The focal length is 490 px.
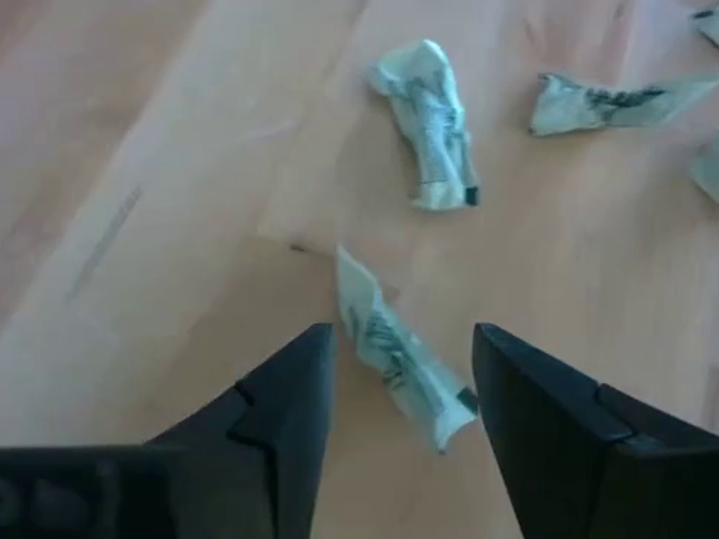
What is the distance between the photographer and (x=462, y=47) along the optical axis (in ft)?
0.52

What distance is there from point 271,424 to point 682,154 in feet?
0.51

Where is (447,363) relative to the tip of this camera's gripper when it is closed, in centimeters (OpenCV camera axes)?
(1.1, 0.6, 1.8)

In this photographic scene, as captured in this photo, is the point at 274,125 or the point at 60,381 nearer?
the point at 60,381

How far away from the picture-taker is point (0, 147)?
13.5 cm

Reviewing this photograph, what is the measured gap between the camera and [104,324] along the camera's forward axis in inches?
4.83

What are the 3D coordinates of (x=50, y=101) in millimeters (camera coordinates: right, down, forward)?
(-89, -49, 141)

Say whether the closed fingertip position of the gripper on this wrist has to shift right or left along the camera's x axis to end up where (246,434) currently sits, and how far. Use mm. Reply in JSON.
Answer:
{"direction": "left", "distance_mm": 26}

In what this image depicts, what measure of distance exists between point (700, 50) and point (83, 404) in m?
0.22

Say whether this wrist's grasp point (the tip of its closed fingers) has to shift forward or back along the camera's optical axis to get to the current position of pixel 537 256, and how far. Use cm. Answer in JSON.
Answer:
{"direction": "forward", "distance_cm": 2.9}

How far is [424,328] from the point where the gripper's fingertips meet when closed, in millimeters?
21

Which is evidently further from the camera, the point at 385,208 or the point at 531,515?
the point at 385,208

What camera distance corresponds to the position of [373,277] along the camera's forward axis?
5.17 inches

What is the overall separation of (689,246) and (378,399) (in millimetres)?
104

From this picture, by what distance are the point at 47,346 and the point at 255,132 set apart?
78 mm

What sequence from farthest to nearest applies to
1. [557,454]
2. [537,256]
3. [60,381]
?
[537,256] → [60,381] → [557,454]

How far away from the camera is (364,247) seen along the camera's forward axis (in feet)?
0.44

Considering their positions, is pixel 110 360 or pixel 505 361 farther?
pixel 110 360

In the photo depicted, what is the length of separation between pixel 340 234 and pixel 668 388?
98 mm

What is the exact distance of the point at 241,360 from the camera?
0.12m

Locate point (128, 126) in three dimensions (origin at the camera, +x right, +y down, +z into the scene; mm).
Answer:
(-66, -41, 140)

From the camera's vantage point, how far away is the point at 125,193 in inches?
5.27

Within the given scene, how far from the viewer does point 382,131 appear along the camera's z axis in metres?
0.15

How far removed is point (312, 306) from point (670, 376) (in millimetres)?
99

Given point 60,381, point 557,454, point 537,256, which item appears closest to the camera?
point 557,454

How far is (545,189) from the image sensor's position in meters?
0.14

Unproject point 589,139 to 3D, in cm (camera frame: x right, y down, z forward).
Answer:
(7.3, -4.1, 15.2)
